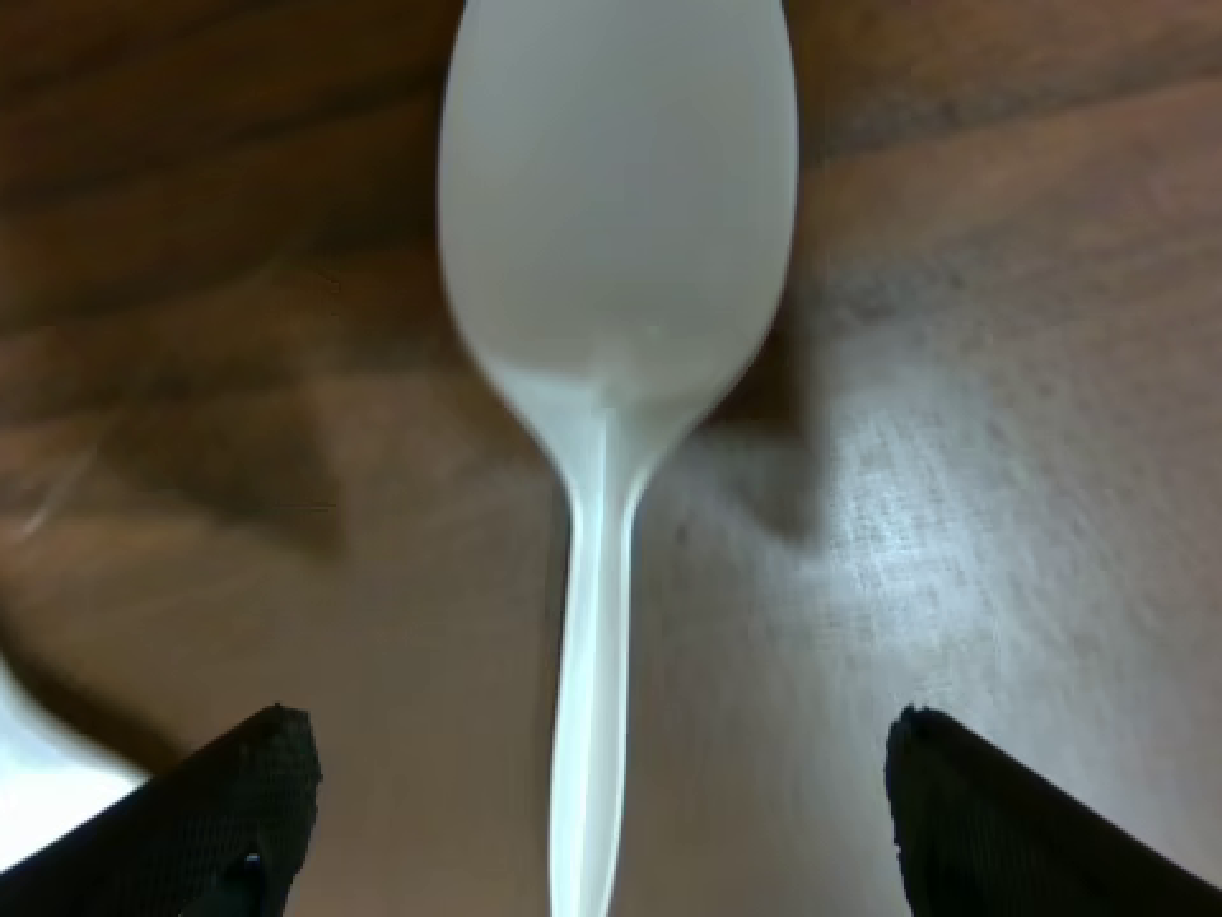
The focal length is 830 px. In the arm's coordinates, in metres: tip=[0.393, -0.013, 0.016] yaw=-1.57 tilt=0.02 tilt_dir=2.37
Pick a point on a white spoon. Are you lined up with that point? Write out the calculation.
White spoon: pixel (617, 154)
Spot straight below the gripper: (586, 619)
Gap right in the image ≈ 0.003 m
Gap up in the image ≈ 0.063 m
Image right, in the arm's axes = (cos(yaw), sin(yaw)) = (cos(-1.57), sin(-1.57)) = (0.001, -1.000)
Image up, in the arm's axes = (-sin(yaw), cos(yaw)) = (1.000, 0.001)
Move = gap right × image right + gap up × image up = 0.003 × (0.001, -1.000) + 0.063 × (1.000, 0.001) = (0.063, -0.003) m
Goal = tip + move = (0.393, -0.013) + (0.063, -0.003) = (0.456, -0.016) m
Length of the move = √(0.063² + (-0.003)²) = 0.063 m
Lined up (within 0.02 m)? 0.063 ≥ 0.02, so no
